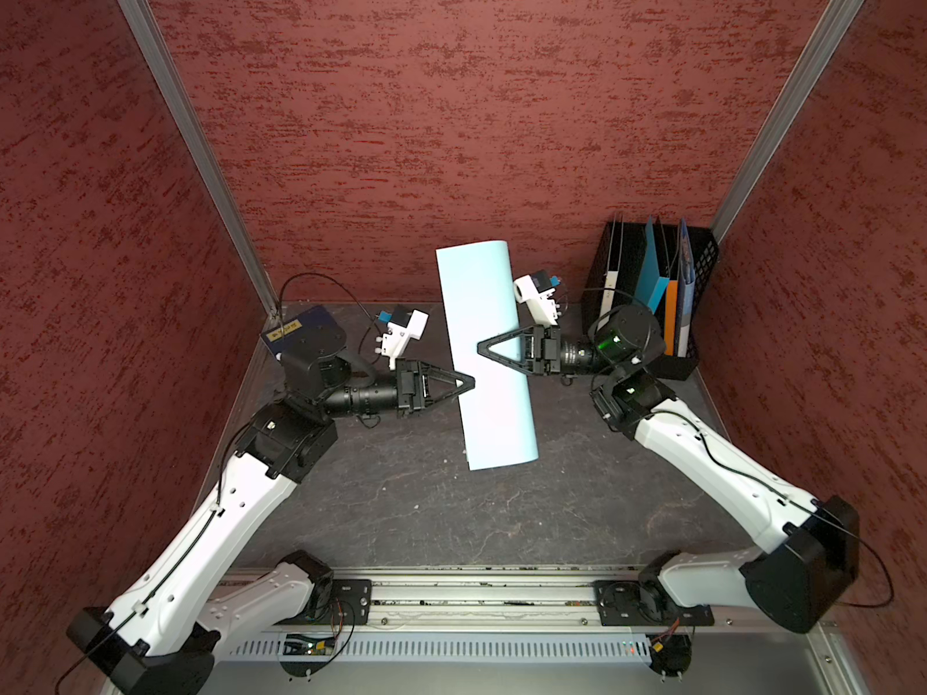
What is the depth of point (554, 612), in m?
0.747
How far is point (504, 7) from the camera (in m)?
0.714
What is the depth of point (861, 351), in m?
0.693
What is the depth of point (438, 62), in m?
0.776
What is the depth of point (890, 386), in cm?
64.7
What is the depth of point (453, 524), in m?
0.844
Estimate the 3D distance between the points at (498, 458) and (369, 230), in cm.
73.8
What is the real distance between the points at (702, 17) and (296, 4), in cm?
69.9
